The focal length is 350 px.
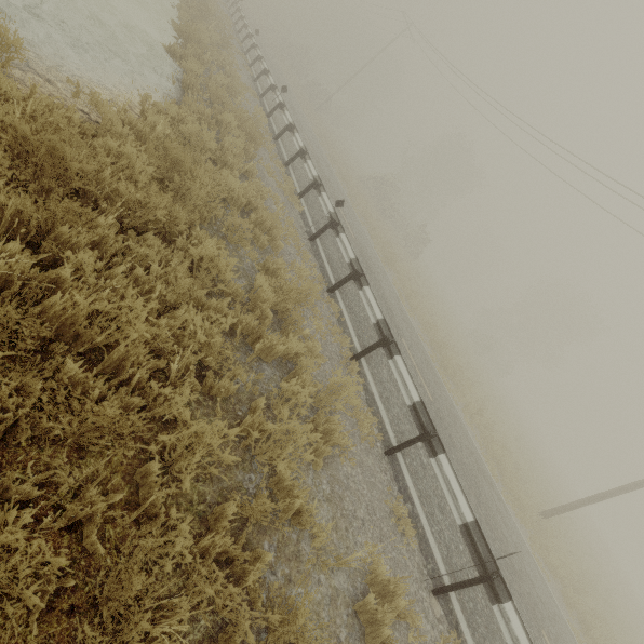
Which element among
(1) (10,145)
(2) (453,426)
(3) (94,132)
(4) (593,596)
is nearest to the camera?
(1) (10,145)

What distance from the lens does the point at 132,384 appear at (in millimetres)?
2936

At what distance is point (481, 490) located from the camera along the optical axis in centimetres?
896

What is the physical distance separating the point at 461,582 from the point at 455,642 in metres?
0.70

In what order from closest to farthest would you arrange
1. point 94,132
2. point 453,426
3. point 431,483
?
point 94,132, point 431,483, point 453,426

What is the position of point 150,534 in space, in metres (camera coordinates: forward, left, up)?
(2.51, 1.24, -1.54)

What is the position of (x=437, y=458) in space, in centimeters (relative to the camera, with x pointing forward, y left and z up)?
(579, -195, -231)

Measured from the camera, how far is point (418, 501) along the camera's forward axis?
5.82 metres

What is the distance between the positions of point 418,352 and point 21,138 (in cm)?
1130

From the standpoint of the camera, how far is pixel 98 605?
2.16 meters

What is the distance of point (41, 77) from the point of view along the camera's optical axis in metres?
4.65

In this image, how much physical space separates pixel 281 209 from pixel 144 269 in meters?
4.84

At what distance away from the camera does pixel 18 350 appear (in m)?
2.60

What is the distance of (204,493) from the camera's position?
311 centimetres

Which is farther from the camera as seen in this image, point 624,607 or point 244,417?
point 624,607

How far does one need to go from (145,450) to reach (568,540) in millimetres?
22657

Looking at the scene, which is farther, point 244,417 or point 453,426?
point 453,426

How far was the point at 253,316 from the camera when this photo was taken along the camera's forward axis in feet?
15.6

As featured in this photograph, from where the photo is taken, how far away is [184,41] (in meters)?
10.6

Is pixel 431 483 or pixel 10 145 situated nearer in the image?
pixel 10 145
